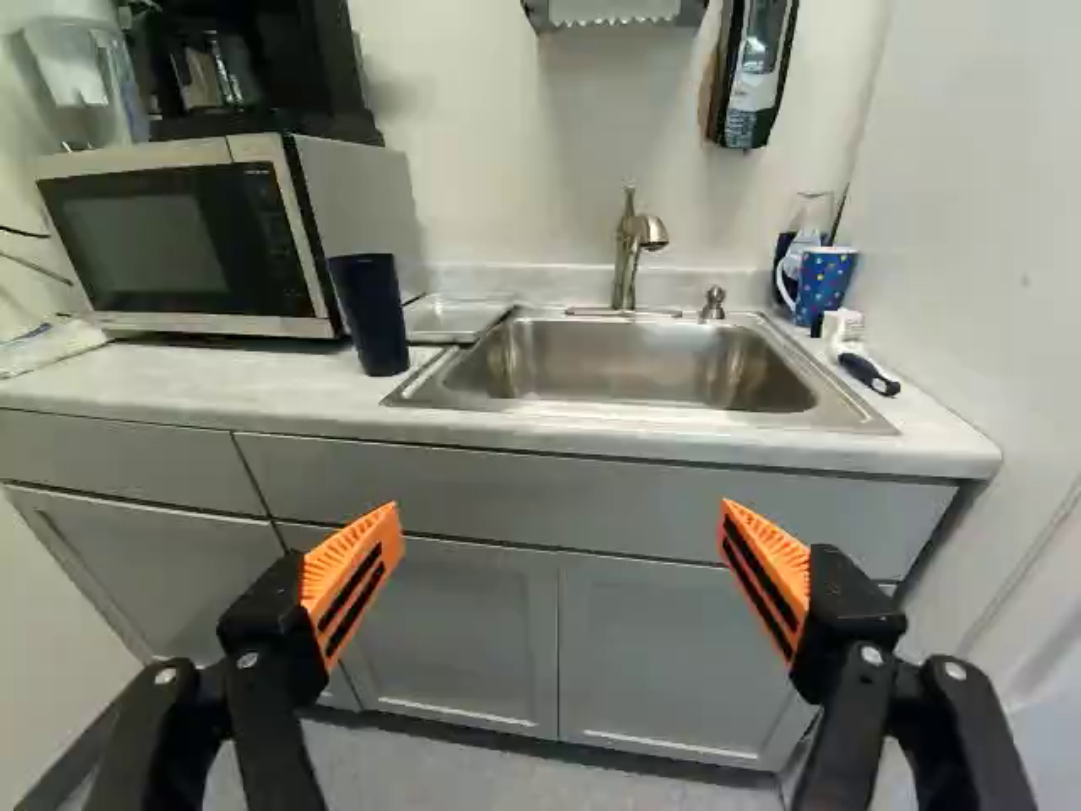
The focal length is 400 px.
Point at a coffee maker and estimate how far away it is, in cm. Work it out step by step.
Location: (223, 66)
Opposite edges: (135, 72), (358, 72)
Apparent size = 358 - 135 = 223 px
Real size ≈ 33.5 cm
Distance from the camera = focal length * real size / apparent size = 400 * 33.5 / 223 = 60.1 cm
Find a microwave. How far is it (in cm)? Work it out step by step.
Location: (200, 235)
Opposite edges: (229, 136), (229, 333)
Apparent size = 333 - 136 = 197 px
Real size ≈ 30.0 cm
Distance from the camera = focal length * real size / apparent size = 400 * 30.0 / 197 = 60.9 cm
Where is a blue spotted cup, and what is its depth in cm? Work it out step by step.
Location: (828, 269)
Opposite edges: (818, 317), (832, 247)
Apparent size = sqrt((832 - 818)^2 + (317 - 247)^2) = 71 px
Real size ≈ 12.1 cm
Distance from the camera = focal length * real size / apparent size = 400 * 12.1 / 71 = 68.2 cm
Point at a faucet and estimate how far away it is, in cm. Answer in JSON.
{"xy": [639, 232], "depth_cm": 65.5}
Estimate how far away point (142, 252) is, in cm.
63.4
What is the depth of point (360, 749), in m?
0.853
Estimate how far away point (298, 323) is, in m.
0.654
